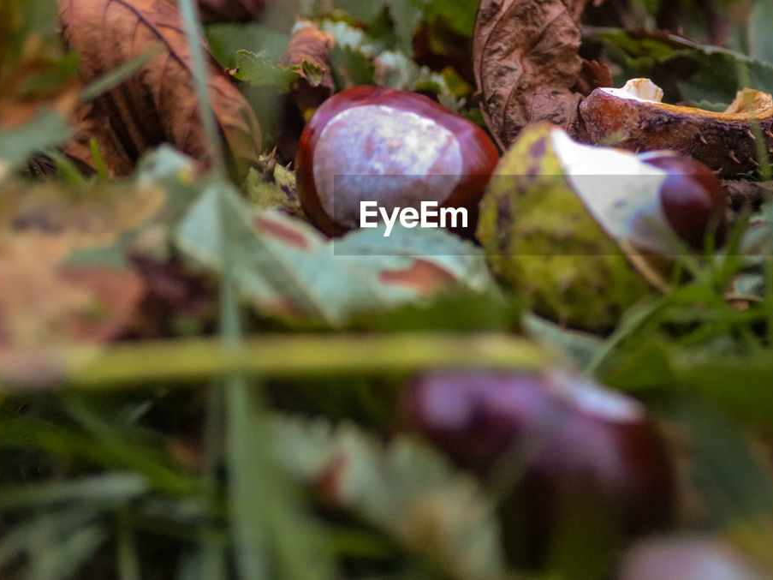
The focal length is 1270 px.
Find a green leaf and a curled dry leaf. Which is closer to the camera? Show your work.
Green leaf: at (324, 263), depth ~ 18.8 cm
Curled dry leaf: at (306, 86), depth ~ 26.5 cm
Compare the depths: 18.8 < 26.5
Closer: green leaf
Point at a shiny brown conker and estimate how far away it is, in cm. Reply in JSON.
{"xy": [389, 158], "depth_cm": 22.4}
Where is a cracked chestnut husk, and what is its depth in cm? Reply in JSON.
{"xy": [592, 223], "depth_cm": 19.8}
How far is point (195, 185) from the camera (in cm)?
18.7
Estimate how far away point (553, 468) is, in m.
0.159
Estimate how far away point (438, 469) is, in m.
0.159
